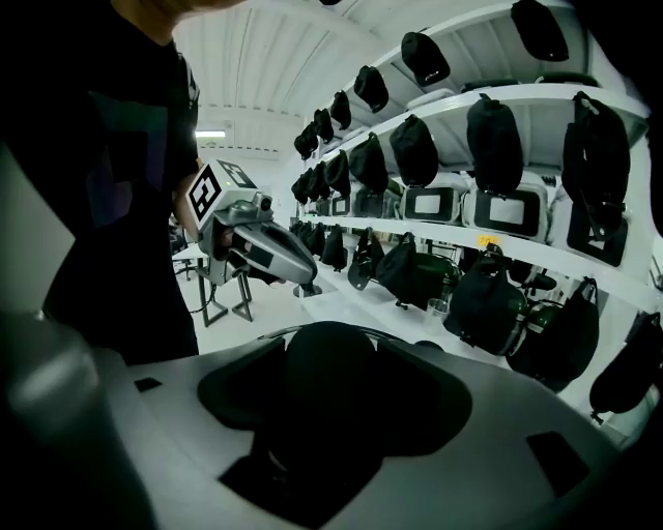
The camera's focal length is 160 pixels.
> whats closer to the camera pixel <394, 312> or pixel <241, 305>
Pixel <394, 312>
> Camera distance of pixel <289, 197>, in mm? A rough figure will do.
3884 millimeters
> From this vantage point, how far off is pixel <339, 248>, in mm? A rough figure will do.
859 millimeters
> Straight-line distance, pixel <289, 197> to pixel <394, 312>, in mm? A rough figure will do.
4016 millimeters
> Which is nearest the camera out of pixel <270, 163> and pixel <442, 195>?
Pixel <442, 195>
